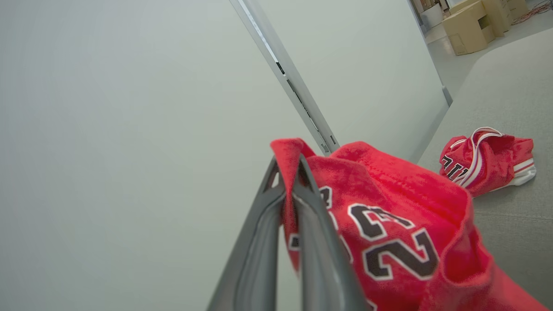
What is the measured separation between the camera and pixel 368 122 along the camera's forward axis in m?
0.925

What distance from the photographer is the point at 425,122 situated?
45.58 inches

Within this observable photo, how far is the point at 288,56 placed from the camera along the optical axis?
2.436 feet

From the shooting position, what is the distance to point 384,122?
97.9 centimetres

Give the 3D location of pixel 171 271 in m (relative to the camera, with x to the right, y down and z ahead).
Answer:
(-0.254, 0.282, 0.528)

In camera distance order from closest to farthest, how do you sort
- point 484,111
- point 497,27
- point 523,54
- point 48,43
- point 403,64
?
point 48,43, point 484,111, point 523,54, point 403,64, point 497,27

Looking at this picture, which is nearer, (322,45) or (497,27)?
(322,45)

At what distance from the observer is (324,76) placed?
2.708ft

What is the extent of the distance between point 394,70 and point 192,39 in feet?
3.000

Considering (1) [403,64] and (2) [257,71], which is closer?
(2) [257,71]

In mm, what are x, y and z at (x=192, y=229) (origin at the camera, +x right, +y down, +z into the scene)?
(-212, 188, 561)

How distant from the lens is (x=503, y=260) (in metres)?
0.394

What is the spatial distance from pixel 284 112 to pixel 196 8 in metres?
0.364

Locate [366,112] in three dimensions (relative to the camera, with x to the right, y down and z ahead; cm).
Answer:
(37.5, -18.0, 92.5)

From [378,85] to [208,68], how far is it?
2.433 feet

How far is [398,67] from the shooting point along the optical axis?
42.03 inches

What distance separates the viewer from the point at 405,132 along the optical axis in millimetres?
1055

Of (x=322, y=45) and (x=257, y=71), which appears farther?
(x=322, y=45)

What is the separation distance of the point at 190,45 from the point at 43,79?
12.10 inches

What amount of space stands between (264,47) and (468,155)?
60.0 centimetres

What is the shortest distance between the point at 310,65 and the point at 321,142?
0.278 metres

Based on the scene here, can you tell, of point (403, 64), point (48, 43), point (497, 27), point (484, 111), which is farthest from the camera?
point (497, 27)

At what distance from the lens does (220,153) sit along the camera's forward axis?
0.609m
